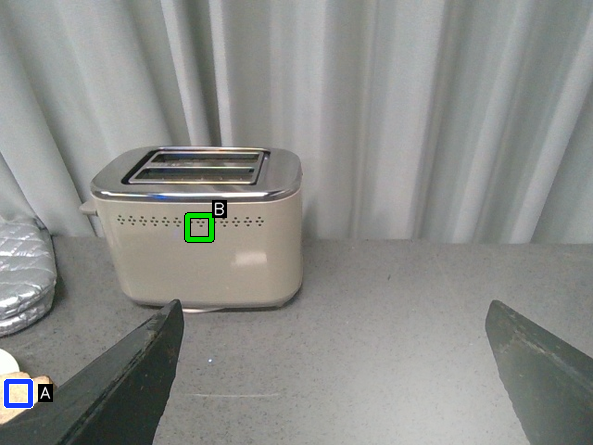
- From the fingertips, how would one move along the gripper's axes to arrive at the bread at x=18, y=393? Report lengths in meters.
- left by 0.291 metres, down by 0.262 metres and forward by 0.159 metres
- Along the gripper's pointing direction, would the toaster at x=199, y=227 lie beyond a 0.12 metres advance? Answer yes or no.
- yes
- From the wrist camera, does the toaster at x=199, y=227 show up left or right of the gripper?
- left
